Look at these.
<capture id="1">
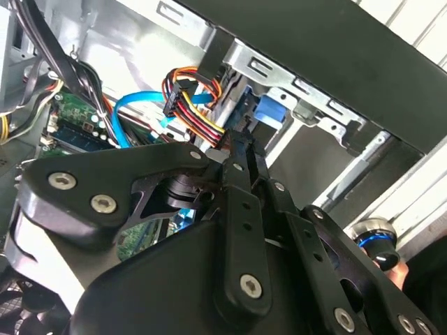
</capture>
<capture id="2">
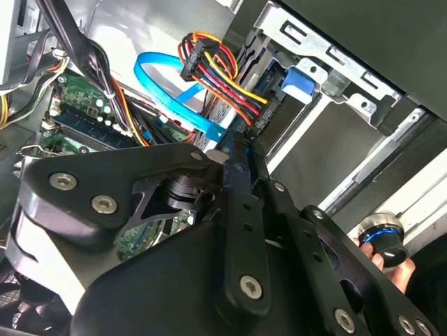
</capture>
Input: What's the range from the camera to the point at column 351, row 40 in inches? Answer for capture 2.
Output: 4.7 inches
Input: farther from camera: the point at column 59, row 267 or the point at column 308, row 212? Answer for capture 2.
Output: the point at column 308, row 212
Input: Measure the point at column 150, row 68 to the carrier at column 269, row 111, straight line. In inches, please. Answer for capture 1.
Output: 7.6 inches
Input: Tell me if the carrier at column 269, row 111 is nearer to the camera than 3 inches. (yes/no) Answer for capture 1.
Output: no
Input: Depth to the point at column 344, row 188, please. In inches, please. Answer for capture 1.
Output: 6.6 inches
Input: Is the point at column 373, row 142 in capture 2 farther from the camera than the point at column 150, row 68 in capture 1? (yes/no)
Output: no
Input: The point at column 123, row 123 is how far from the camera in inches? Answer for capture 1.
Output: 10.4 inches
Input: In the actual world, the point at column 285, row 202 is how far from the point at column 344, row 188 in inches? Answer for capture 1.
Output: 2.8 inches
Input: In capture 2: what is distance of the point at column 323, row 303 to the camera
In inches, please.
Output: 2.7 inches
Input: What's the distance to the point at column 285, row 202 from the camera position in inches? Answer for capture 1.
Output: 4.6 inches
